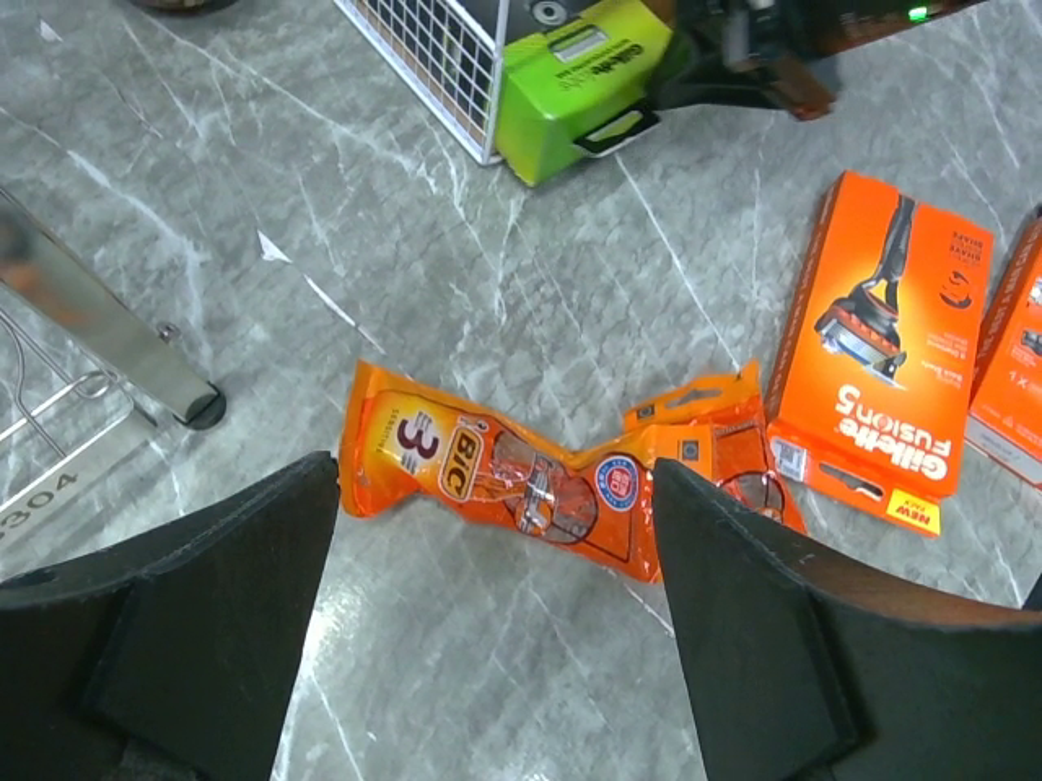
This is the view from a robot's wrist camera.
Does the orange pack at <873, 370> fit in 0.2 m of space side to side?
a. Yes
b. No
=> a. Yes
